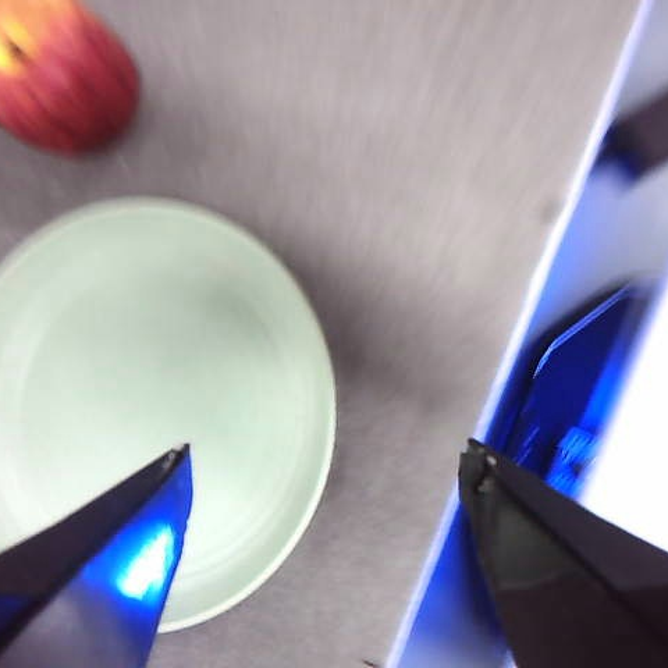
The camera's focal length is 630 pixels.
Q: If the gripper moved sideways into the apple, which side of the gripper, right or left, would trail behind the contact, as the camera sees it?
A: right
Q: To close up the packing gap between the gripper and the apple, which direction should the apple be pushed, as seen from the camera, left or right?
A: right
